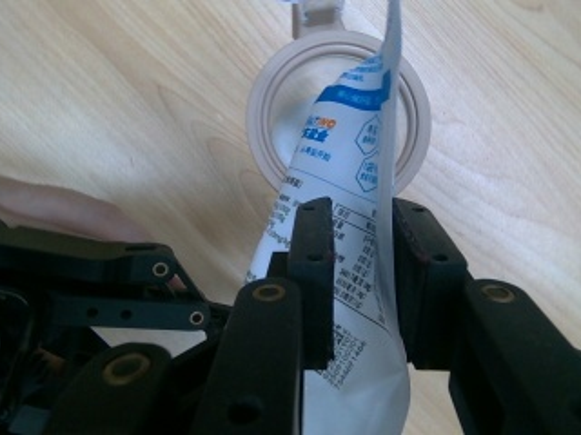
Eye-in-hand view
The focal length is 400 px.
1. Find the jar. Give the pixel, then the depth in metres.
(262, 100), 0.167 m
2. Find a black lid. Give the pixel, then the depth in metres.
I can't tell, because I don't see any black lid.
